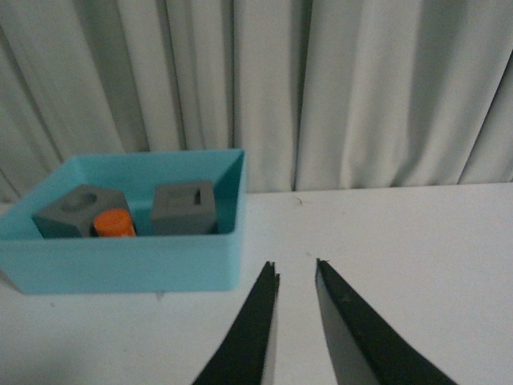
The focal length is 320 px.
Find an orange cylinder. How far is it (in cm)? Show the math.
Position in the image: (113, 222)
Endpoints: (94, 222), (131, 222)
Span in the image = 131 − 94 = 37 px
Real span ≈ 4.9 cm
Distance = focal length × real span ÷ span in the image = 320 × 4.9 ÷ 37 = 42.4 cm
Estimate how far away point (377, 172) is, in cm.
62.7
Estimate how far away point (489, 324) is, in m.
0.38
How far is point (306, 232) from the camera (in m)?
0.54
